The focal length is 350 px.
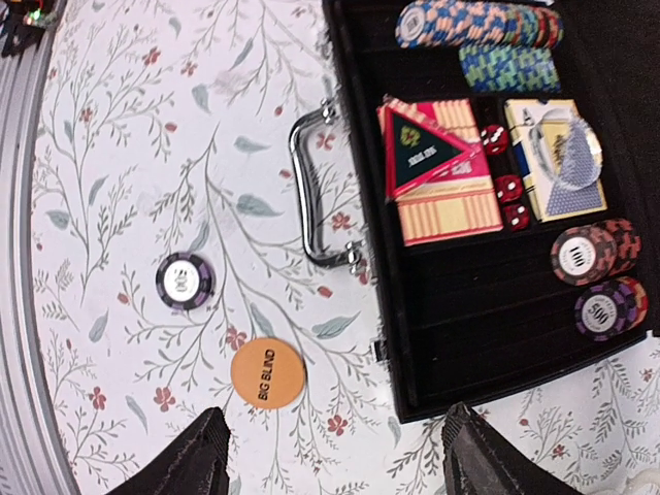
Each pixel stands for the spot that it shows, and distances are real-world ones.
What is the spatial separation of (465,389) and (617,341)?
0.12 meters

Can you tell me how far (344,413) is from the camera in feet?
0.70

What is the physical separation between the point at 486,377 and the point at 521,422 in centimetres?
6.5

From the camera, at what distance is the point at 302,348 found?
0.720ft

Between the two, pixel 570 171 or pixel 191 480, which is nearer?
pixel 191 480

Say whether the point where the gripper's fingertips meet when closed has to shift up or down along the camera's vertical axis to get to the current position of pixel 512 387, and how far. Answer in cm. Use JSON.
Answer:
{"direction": "down", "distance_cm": 3.5}

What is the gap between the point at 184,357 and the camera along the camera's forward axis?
21.9cm

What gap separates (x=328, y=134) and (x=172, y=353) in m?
0.19

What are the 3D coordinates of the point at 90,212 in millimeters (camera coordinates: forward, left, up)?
(232, 190, 25)

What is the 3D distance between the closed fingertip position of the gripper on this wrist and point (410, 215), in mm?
138

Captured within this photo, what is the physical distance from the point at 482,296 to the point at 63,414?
339 millimetres

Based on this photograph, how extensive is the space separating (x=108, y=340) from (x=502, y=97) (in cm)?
33.8

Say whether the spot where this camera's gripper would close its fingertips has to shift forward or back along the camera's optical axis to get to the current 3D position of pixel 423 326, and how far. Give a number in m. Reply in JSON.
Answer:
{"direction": "forward", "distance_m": 0.106}

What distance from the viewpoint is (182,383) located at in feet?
0.71

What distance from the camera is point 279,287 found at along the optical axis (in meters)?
0.22

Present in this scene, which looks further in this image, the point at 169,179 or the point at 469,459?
the point at 169,179

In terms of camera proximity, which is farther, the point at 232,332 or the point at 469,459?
the point at 232,332

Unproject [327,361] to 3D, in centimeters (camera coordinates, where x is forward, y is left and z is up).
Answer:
(21.8, 0.3, -7.5)

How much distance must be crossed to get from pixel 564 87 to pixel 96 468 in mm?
494

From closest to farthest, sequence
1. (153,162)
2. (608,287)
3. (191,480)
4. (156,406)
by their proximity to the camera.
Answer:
(191,480)
(608,287)
(156,406)
(153,162)

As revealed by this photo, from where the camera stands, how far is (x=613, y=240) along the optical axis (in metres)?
0.19

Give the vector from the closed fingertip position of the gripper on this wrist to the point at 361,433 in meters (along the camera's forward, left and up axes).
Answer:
(0.118, -0.018, -0.074)

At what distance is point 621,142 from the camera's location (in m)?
0.20

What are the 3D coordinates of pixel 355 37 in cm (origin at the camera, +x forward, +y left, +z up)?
(23.0, -1.7, 15.4)

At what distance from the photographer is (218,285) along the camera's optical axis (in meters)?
0.23

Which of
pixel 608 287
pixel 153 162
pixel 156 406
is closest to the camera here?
pixel 608 287

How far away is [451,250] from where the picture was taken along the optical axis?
8.32 inches
